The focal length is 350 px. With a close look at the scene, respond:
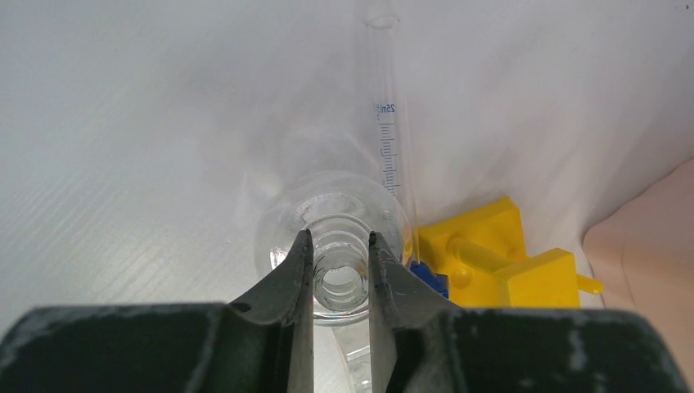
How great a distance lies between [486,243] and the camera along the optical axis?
0.243m

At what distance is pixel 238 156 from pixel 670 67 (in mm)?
347

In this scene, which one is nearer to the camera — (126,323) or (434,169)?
(126,323)

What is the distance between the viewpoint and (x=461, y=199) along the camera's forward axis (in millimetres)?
250

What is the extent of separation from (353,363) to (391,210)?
10.6 centimetres

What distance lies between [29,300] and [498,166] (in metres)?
0.301

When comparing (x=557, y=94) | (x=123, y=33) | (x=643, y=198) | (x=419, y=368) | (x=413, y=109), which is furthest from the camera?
(x=643, y=198)

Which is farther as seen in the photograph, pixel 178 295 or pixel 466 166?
pixel 466 166

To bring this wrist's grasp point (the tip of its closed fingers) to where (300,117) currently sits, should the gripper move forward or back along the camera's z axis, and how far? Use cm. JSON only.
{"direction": "forward", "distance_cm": 6.5}

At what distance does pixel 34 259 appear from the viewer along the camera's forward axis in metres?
0.188

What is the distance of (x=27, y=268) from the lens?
7.41 inches

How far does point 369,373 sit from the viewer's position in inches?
9.34

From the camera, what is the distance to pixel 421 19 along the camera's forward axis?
0.227 m

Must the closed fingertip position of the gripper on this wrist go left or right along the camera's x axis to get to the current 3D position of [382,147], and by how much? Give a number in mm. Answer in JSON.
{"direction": "right", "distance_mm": 24}

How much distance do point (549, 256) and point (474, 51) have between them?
0.481ft

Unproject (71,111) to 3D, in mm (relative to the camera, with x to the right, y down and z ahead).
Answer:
(-147, -45, 184)

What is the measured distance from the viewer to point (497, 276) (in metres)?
0.165

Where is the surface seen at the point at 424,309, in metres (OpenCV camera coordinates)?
(0.016, 0.023, 0.072)

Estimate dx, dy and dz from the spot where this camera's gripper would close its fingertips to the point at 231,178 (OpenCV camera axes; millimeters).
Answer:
(-68, -29, 60)

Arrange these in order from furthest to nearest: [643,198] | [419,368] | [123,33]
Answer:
[643,198]
[123,33]
[419,368]

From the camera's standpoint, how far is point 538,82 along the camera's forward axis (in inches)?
10.04

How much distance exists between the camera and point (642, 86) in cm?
28.1

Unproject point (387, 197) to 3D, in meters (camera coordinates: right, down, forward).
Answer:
(0.025, 0.000, 0.231)

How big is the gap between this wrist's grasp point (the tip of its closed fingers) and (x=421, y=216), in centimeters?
10.8

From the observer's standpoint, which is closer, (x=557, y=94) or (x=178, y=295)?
(x=178, y=295)

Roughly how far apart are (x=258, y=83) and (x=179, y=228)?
0.097 meters

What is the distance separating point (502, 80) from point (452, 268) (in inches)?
5.39
